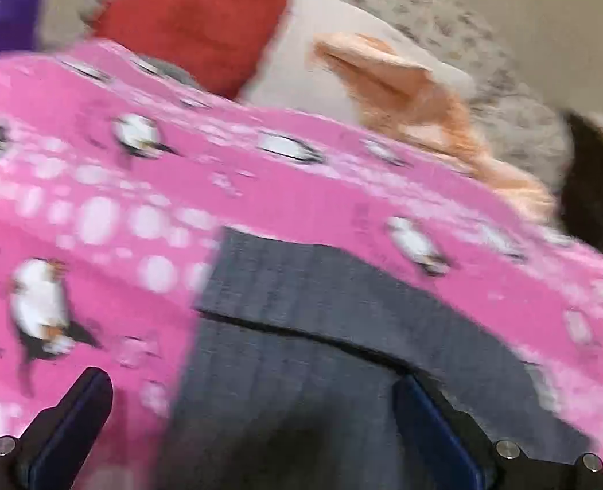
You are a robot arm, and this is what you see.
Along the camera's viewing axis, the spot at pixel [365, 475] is 9.5 centimeters out.
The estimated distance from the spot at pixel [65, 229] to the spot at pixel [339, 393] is 13.4 centimeters.
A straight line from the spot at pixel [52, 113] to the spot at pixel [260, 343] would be 19.2 centimeters long.
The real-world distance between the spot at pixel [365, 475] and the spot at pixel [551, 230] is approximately 47.2 centimeters.
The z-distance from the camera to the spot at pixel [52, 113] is 17.2 centimeters.
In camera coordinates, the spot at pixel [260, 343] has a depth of 12.2 centimeters.
